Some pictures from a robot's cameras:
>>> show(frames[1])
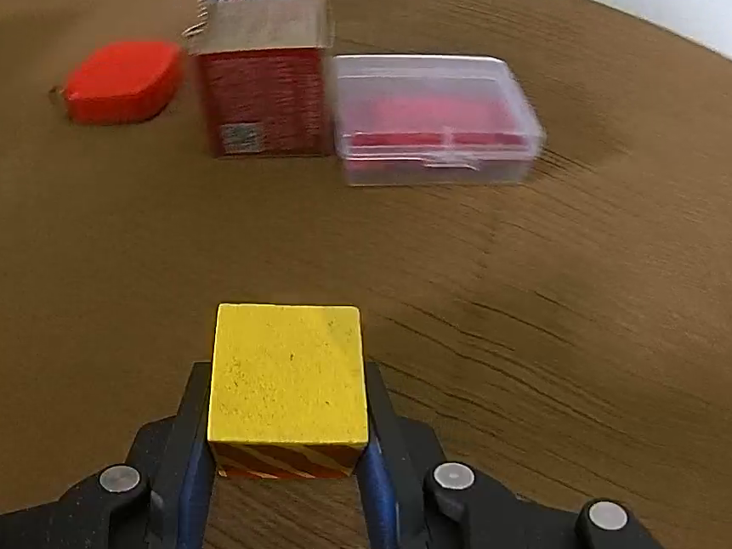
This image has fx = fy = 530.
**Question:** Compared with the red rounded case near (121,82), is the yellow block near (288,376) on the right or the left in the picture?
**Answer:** right

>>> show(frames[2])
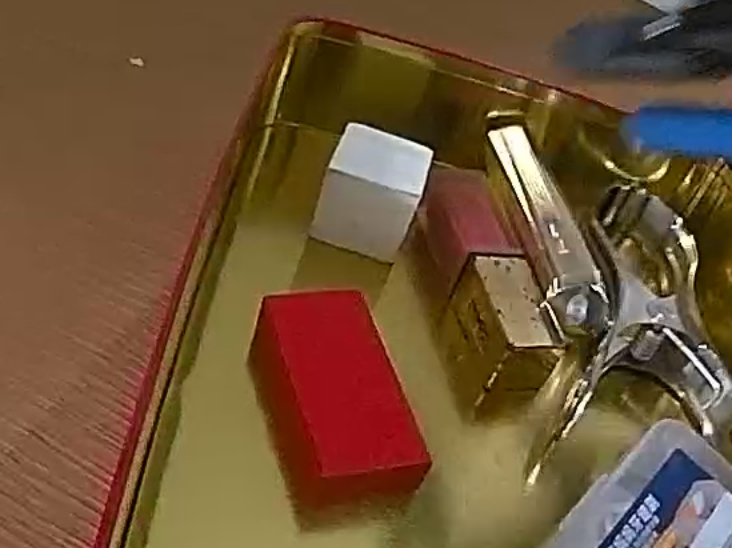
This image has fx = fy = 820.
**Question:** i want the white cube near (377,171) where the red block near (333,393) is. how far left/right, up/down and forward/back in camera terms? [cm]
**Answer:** left 1.0, down 7.1, back 3.5

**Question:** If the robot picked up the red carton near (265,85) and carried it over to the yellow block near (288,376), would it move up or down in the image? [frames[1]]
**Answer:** down

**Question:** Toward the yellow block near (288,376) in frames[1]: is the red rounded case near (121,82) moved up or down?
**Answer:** down

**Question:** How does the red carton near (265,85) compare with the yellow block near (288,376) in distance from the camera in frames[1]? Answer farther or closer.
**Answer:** farther

